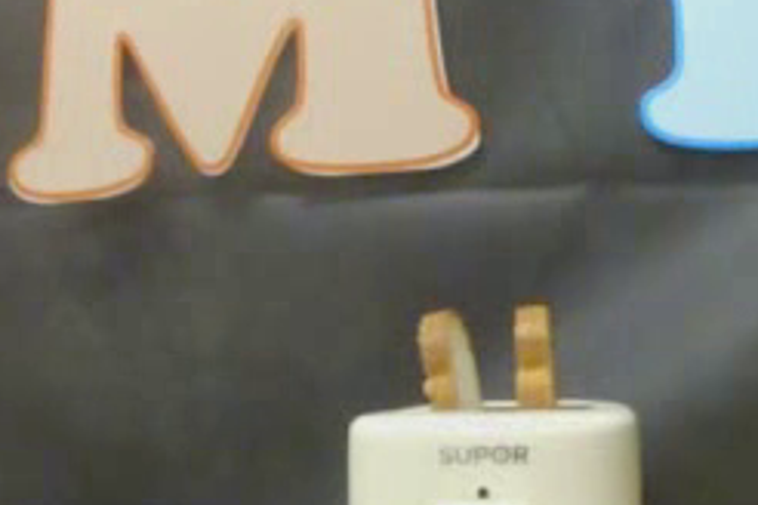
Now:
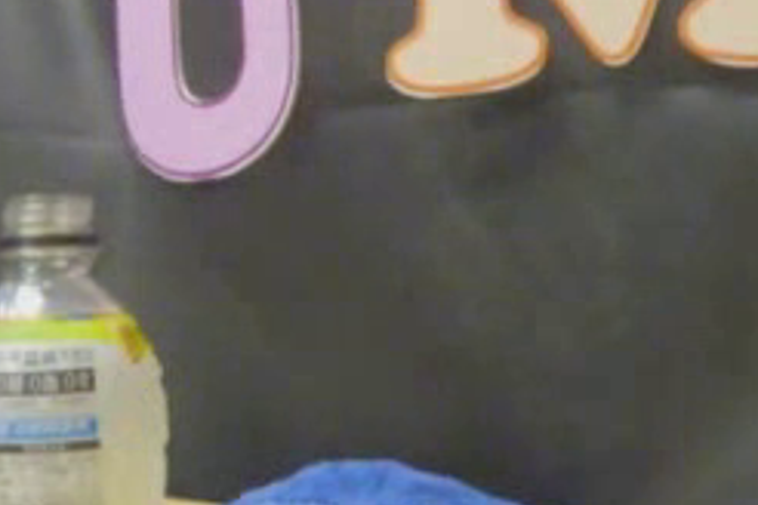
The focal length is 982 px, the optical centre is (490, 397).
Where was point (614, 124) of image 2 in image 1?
[211, 228]
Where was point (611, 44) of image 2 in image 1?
[209, 155]
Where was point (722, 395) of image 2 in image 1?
[301, 472]
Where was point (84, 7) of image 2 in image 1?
out of view
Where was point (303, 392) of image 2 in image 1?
out of view
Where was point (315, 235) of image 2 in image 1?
out of view
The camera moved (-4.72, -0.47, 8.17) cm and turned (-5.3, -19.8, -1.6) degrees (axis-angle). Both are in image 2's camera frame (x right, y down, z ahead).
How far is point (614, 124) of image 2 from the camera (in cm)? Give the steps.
In image 1: (211, 228)
Lens distortion: too large to triangulate
Estimated depth ~ 69.7 cm
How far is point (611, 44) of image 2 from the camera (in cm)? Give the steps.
In image 1: (209, 155)
Lens distortion: too large to triangulate
Estimated depth ~ 67.3 cm
